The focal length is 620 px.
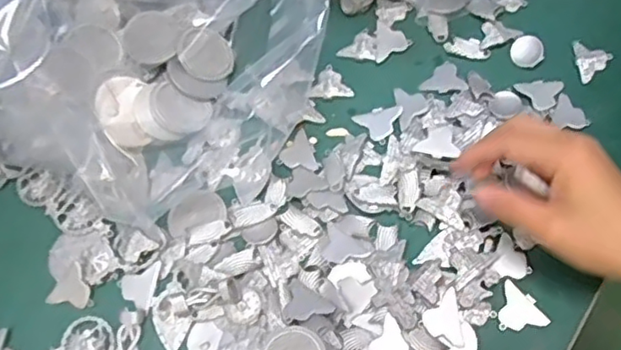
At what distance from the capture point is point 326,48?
0.482 m

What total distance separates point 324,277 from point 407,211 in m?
0.070

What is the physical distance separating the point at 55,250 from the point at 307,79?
0.678 feet

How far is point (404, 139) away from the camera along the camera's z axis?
435mm

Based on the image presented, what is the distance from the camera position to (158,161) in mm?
469

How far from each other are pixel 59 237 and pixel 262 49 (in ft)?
0.631

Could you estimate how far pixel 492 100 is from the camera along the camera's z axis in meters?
0.434

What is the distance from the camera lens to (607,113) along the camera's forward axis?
16.67 inches

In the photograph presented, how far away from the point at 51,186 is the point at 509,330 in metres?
0.327

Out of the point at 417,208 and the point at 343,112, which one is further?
the point at 343,112

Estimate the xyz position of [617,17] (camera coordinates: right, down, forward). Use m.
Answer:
(0.232, -0.120, 0.450)

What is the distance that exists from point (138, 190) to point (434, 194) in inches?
7.98

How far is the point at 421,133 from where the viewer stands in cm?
43.6

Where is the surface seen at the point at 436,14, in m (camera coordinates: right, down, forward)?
(0.098, -0.121, 0.477)

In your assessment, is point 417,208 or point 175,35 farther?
point 175,35

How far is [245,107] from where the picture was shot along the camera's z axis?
1.541 ft

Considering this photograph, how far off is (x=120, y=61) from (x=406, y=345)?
0.279m

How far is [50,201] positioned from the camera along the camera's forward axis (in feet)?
1.537

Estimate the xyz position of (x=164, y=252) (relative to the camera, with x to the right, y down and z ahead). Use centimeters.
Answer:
(-9.2, 5.3, 43.4)

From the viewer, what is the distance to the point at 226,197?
1.473 feet
